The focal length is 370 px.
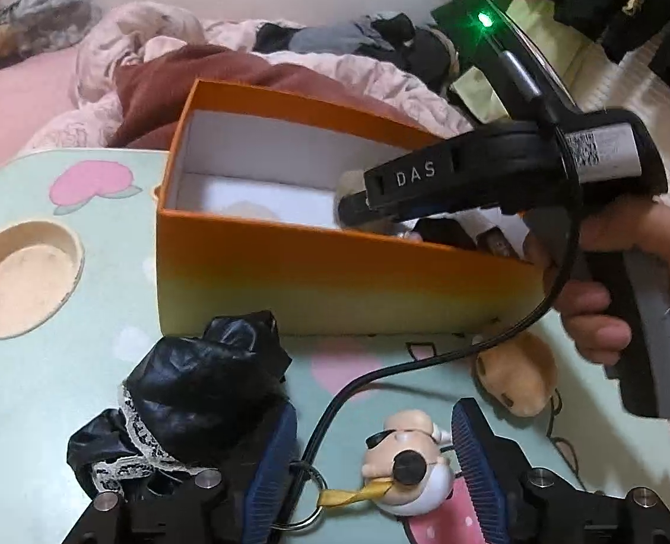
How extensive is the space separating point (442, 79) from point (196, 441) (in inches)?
47.18

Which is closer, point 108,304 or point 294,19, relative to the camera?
point 108,304

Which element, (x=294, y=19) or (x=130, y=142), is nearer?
(x=130, y=142)

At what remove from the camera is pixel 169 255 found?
11.1cm

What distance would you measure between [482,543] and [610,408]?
0.172 metres

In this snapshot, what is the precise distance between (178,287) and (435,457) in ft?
0.364

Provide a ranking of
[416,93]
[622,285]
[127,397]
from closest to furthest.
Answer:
[127,397], [622,285], [416,93]

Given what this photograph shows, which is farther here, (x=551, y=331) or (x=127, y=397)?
(x=551, y=331)

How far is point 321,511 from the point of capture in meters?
0.115

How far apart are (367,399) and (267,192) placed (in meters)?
0.138

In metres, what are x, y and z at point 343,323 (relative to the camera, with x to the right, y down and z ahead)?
(0.004, 0.024, 0.169)

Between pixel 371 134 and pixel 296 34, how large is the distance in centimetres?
90.0

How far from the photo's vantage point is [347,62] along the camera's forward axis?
548mm

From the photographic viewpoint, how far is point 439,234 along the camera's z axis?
0.185 metres

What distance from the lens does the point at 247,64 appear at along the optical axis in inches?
11.32

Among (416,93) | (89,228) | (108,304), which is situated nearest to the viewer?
(108,304)

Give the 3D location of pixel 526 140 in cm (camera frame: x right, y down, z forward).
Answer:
(6.1, -4.5, 10.3)

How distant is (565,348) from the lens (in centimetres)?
23.6

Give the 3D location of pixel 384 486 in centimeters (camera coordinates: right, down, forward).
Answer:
(1.6, 7.4, 11.1)

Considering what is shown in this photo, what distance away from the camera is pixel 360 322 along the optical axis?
0.170m

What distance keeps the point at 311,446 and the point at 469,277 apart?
99 millimetres

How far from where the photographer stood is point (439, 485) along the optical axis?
11.1 cm

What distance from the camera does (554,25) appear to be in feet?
2.403
